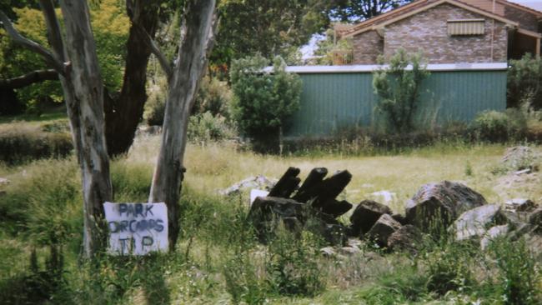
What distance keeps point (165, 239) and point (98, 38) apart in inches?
521

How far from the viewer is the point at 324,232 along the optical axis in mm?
6488

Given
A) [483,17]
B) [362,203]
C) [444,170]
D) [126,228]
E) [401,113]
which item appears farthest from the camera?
[483,17]

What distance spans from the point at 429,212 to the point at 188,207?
10.4 ft

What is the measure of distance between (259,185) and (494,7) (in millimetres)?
24802

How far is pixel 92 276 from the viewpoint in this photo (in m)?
4.92

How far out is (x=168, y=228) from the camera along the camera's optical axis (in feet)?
19.9

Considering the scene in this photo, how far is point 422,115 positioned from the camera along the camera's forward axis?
17.6 metres

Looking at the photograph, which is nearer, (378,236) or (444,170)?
(378,236)

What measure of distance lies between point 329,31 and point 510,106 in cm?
2232

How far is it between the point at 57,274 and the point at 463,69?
15.5m

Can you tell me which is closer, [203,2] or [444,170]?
[203,2]

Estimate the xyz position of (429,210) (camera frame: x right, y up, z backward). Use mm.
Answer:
(1820, -667, -6578)

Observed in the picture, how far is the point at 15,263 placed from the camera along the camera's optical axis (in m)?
5.36

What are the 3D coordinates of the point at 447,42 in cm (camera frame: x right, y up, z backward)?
(780, 485, -2525)

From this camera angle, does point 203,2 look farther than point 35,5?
No

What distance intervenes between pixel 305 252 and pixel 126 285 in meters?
1.65

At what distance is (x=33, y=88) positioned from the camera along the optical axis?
61.7ft

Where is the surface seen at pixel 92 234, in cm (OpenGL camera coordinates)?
(-172, -79, -553)

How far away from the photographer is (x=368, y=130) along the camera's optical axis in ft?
55.6

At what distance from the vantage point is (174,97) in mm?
5969

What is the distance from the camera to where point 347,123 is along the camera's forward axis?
59.7 ft

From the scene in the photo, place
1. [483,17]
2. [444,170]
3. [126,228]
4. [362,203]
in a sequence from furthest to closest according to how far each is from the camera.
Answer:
1. [483,17]
2. [444,170]
3. [362,203]
4. [126,228]
